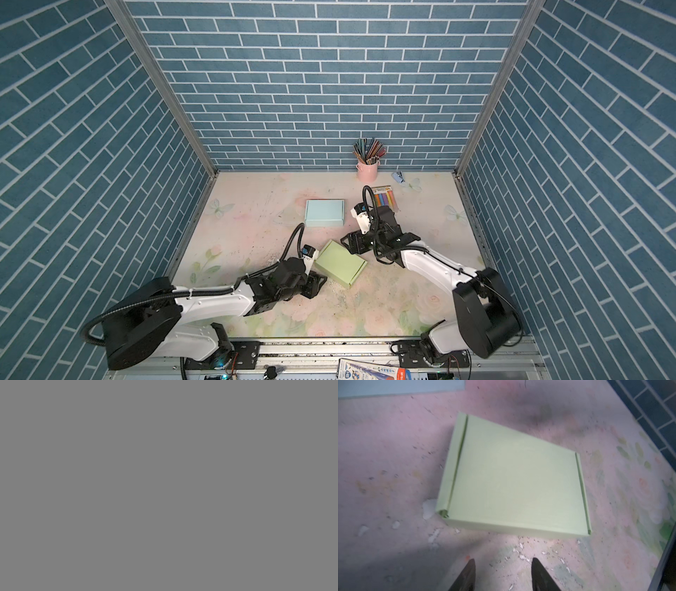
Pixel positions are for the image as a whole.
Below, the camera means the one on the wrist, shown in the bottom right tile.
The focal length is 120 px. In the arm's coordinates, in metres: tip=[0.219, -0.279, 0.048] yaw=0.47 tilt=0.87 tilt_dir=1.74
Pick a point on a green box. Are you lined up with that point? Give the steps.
Green box: pixel (513, 478)
Going straight down, the gripper lands at: (489, 558)
Error right in the picture ≈ 0.011 m
Error up in the picture ≈ 0.071 m
Picture right, in the arm's axes = (cos(yaw), sin(yaw)) = (cos(0.47), sin(0.47)) = (0.892, 0.453)
Picture up, in the arm's axes = (-sin(yaw), cos(yaw)) = (-0.453, 0.892)
Move = error right * picture right + error up * picture up = 0.011 * (0.892, 0.453) + 0.071 * (-0.453, 0.892) = (-0.022, 0.068) m
New position = tip + move = (0.219, -0.279) + (-0.022, 0.068) = (0.197, -0.211) m
Length of the move = sqrt((-0.022)^2 + 0.068^2) = 0.071 m
Lined up (within 0.02 m)? 0.071 >= 0.02, so no
